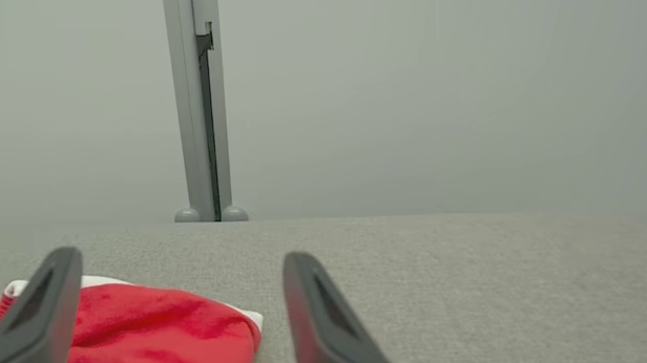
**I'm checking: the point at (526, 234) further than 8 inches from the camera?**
Yes

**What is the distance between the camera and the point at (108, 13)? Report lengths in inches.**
The point at (108, 13) sits about 24.3 inches away.

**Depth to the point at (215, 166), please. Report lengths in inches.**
28.4 inches from the camera.

